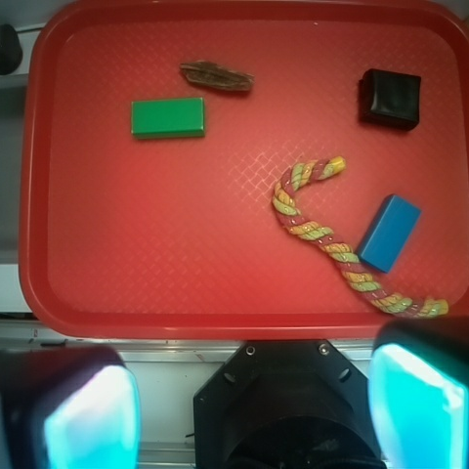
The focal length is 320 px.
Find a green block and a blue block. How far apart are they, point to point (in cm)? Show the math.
Green block: at (168, 119), depth ≈ 26.5 cm
Blue block: at (391, 233), depth ≈ 25.5 cm
Difference in the image plane ≈ 20.4 cm
Depth difference = 26.5 - 25.5 = 1.0 cm
Straight-line distance = √(difference in the image plane² + depth difference²) = √(20.4² + 1.0²) = 20.4 cm
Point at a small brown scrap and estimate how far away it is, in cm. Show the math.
Location: (216, 74)
Opposite edges: (180, 69), (252, 84)
Apparent span = √((252 - 180)² + (84 - 69)²) = 74 px
Real span ≈ 6.4 cm
Distance from the camera = focal length · real span / apparent span = 320 · 6.4 / 74 = 27.7 cm
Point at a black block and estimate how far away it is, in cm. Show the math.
Location: (391, 99)
Opposite edges: (359, 94), (419, 104)
Apparent span = √((419 - 359)² + (104 - 94)²) = 61 px
Real span ≈ 4.9 cm
Distance from the camera = focal length · real span / apparent span = 320 · 4.9 / 61 = 25.7 cm
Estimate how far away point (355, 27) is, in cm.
28.5
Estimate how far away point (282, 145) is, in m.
0.275
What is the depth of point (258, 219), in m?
0.270
